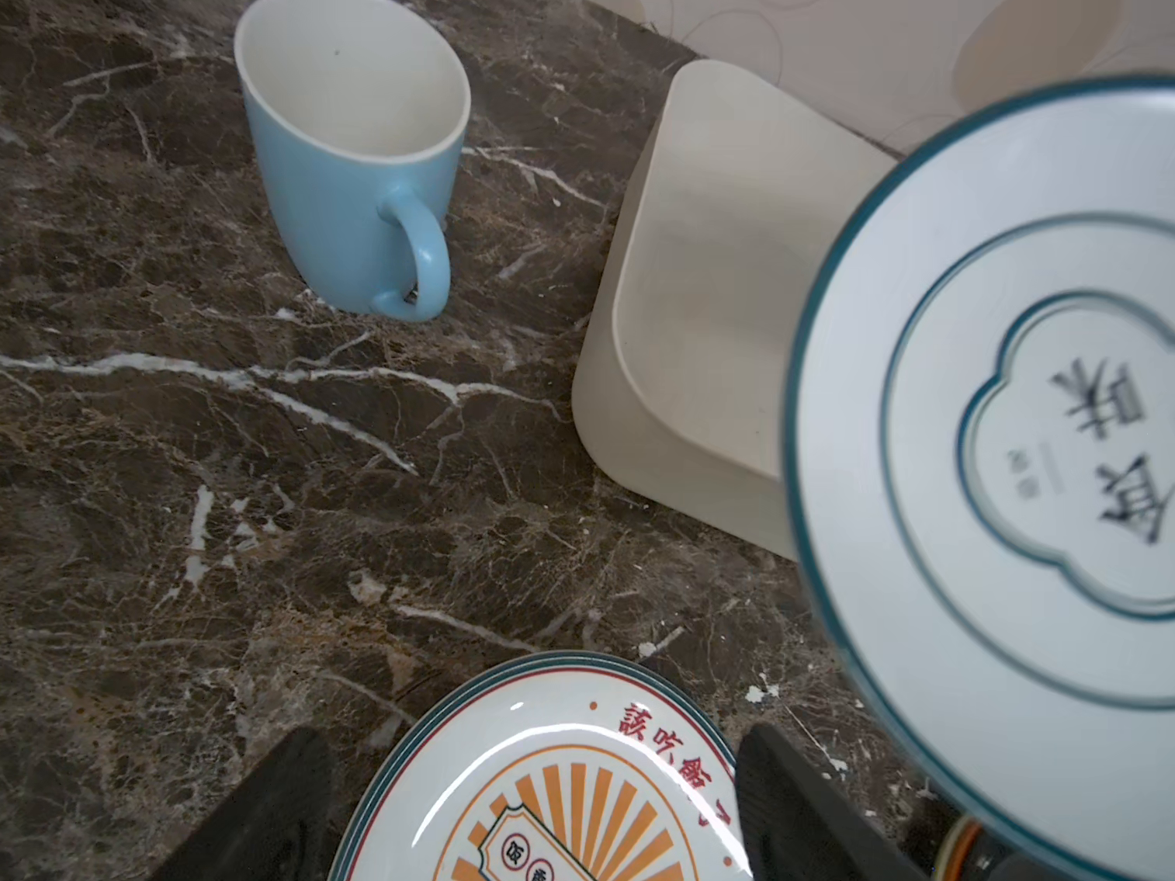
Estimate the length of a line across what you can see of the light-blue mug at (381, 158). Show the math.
Actual size ≈ 7.4 cm
Edge pixels: (257, 158), (459, 158)
Size in pixels = 459 − 257 = 202 px
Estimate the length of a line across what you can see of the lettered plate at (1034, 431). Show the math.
Actual size ≈ 16.7 cm
Edge pixels: (1031, 95), (1031, 853)
Size in pixels = 853 − 95 = 758 px
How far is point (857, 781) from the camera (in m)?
0.273
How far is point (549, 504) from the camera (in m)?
0.272
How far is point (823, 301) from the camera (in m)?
0.129
